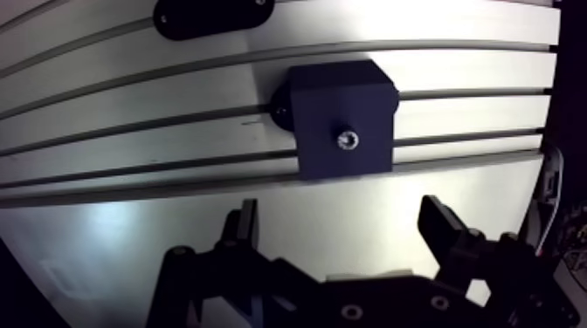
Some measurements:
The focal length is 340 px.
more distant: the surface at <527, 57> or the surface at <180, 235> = The surface at <180, 235>
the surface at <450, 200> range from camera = 35.0 centimetres
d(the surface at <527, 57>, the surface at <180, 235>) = 43.9 centimetres
